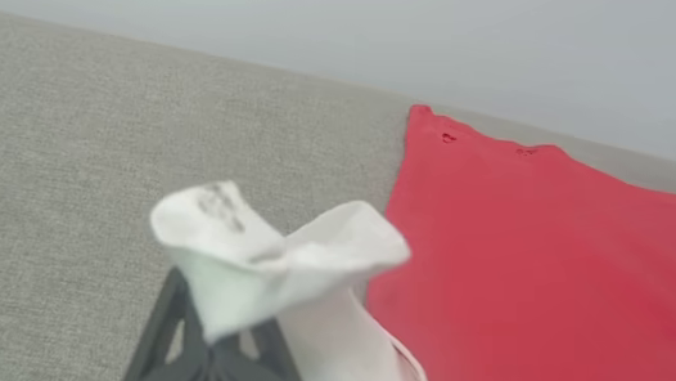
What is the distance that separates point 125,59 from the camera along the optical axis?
1.436ft

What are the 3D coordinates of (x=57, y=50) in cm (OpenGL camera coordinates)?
(-19.5, 9.8, -42.1)

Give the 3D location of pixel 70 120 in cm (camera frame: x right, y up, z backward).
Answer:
(-15.4, 4.1, -34.6)

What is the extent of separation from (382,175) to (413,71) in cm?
34.6

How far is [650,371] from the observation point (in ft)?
1.046

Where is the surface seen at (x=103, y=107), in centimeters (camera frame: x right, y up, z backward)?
(-14.2, 5.1, -36.9)

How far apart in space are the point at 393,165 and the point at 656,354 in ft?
0.573

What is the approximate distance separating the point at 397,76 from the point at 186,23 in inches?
9.19

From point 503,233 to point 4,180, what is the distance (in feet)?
0.896

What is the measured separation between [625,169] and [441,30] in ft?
0.824

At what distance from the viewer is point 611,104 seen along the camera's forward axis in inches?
29.81

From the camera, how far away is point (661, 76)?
29.22 inches

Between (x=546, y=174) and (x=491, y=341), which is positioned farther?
(x=546, y=174)

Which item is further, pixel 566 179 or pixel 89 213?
pixel 566 179

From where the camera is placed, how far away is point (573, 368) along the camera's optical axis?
30.7cm

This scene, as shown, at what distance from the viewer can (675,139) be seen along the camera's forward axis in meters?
0.791

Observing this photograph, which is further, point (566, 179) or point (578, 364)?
point (566, 179)

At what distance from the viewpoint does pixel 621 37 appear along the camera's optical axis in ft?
2.330

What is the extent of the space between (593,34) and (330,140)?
417 millimetres

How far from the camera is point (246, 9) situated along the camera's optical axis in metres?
0.653

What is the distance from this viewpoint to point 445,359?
0.280 meters
